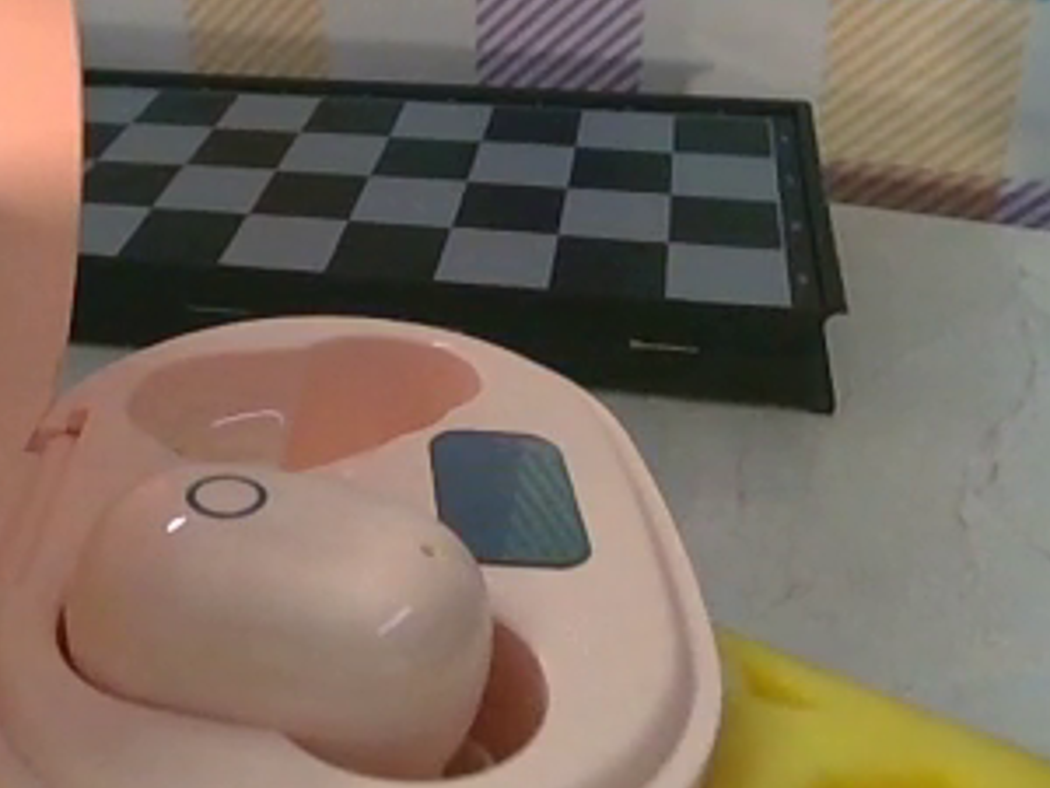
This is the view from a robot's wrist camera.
How long does the small glossy pale pink earbud located at <292, 604> measure from end to end? (Unit: meters) Answer in JSON.
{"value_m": 0.020}
How far does the camera sit from the small glossy pale pink earbud located at <292, 604>? (Unit: meters) Answer in JSON.
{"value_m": 0.062}
